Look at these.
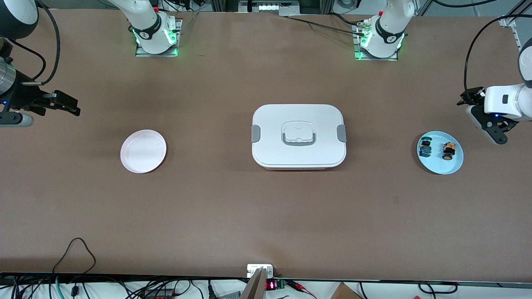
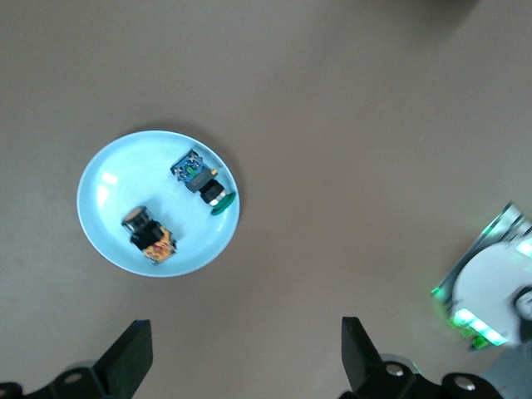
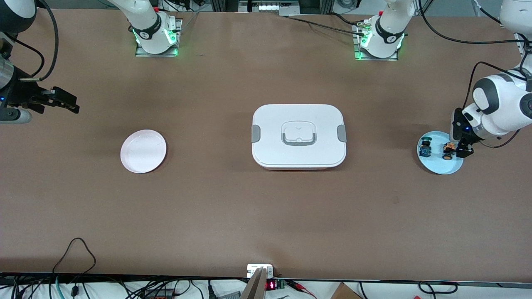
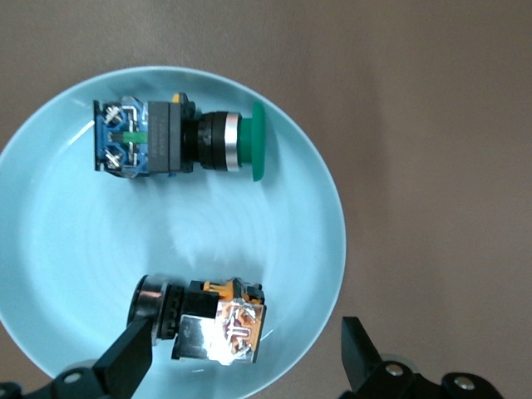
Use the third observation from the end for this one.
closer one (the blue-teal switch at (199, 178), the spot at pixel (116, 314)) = the blue-teal switch at (199, 178)
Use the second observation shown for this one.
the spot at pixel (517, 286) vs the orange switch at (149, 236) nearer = the orange switch at (149, 236)
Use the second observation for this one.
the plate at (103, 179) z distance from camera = 0.375m
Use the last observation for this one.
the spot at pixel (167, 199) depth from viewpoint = 0.178m
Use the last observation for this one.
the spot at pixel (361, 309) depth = 0.196m
